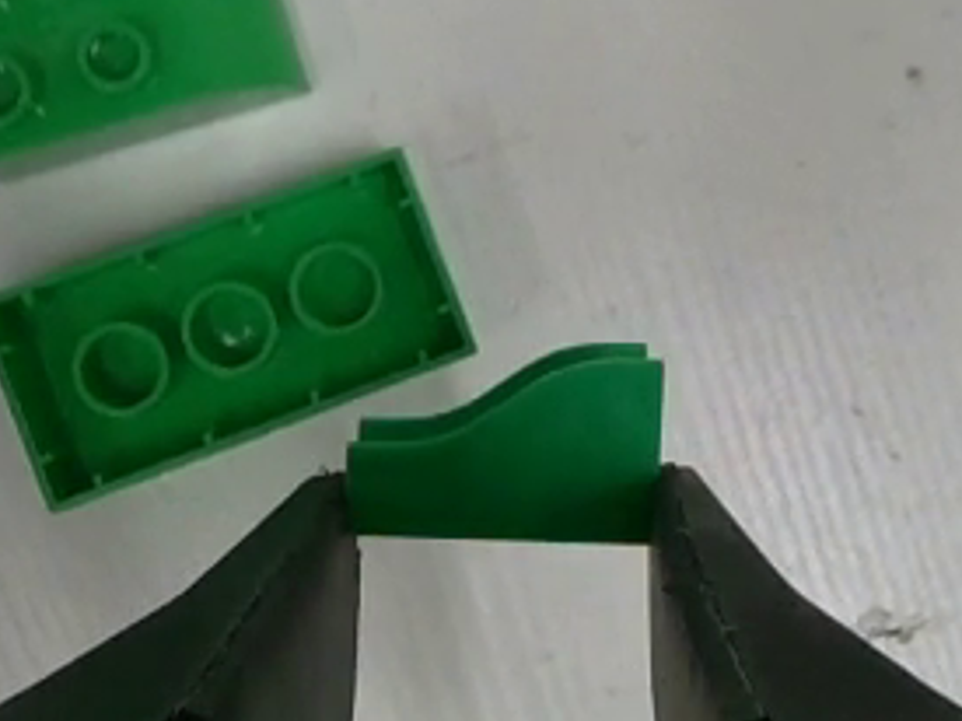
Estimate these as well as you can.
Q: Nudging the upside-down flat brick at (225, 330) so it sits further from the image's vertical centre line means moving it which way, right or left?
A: Left.
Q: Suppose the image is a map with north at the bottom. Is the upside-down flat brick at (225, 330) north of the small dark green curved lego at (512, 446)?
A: No.
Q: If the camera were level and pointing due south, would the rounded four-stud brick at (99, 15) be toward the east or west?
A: East.
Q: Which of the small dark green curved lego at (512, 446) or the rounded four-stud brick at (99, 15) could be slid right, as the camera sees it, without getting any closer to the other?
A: The small dark green curved lego.
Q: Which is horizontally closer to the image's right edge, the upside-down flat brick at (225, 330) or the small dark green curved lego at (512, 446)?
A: The small dark green curved lego.
